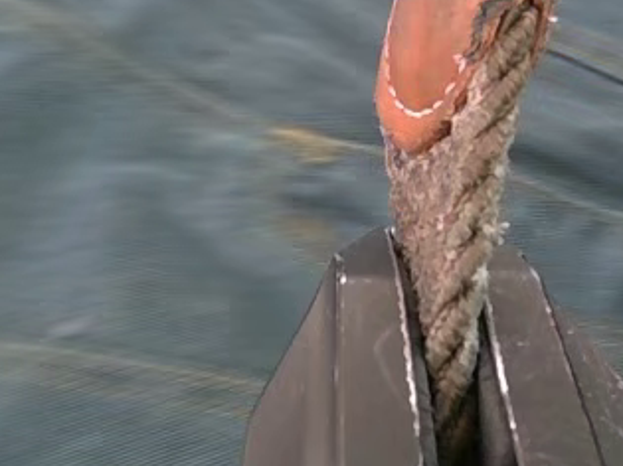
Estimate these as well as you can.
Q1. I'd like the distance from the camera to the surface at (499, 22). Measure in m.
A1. 0.067

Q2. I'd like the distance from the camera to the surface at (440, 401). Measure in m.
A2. 0.068

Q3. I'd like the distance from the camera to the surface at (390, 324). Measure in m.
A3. 0.070

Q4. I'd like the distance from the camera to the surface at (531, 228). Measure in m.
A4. 0.210

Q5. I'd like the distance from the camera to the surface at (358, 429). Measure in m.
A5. 0.062

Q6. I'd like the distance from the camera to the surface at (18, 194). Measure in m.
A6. 0.231

